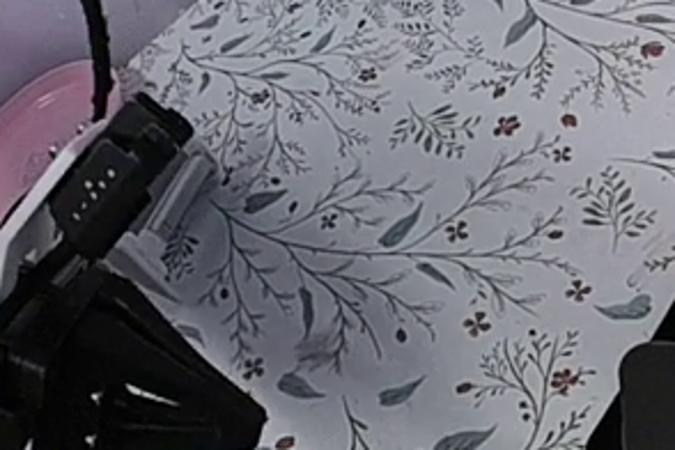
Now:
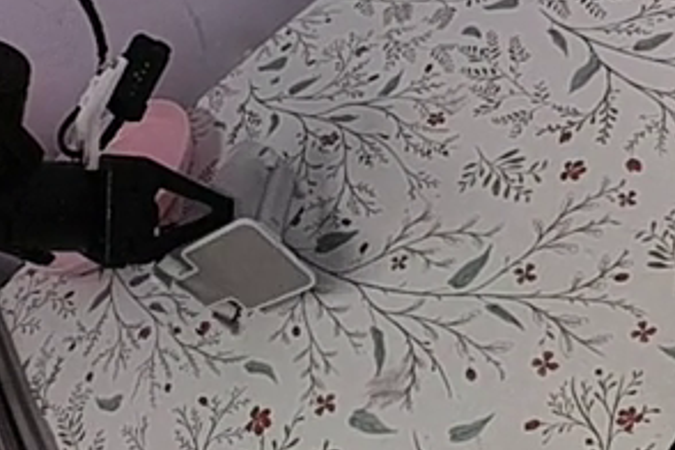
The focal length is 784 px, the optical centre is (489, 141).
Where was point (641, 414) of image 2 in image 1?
[576, 376]
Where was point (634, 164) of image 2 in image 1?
[570, 119]
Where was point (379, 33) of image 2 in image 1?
out of view
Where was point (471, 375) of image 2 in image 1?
[402, 336]
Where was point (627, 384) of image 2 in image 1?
[562, 345]
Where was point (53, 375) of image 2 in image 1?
out of view
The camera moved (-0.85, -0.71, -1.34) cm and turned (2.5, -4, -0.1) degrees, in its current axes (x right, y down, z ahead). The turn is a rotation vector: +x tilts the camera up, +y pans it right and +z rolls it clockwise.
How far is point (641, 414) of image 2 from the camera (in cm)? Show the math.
Match in image 1: (576, 376)
Lens distortion: too large to triangulate
Depth ≈ 36.5 cm
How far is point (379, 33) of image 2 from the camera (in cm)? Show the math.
Match in image 1: out of view, so can't triangulate
Depth ≈ 68.4 cm
